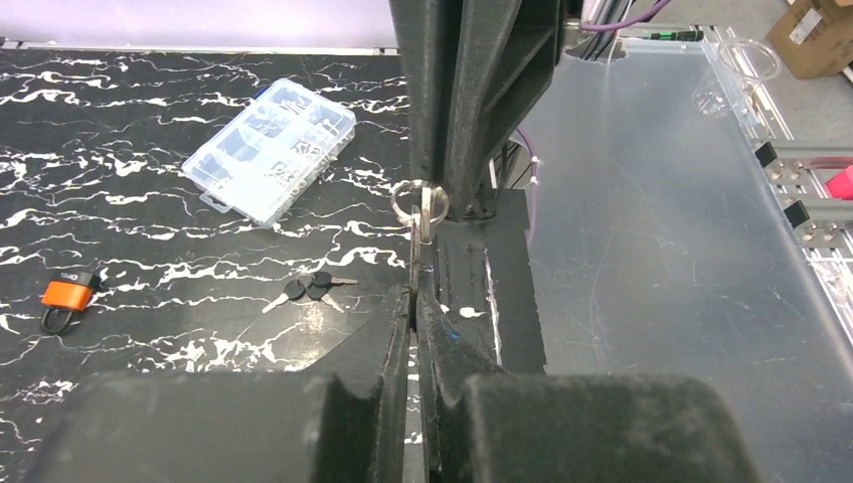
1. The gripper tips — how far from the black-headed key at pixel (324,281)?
About 15 in
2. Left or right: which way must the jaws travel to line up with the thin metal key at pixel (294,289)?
Left
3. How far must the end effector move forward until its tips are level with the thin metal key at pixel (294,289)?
About 8 in
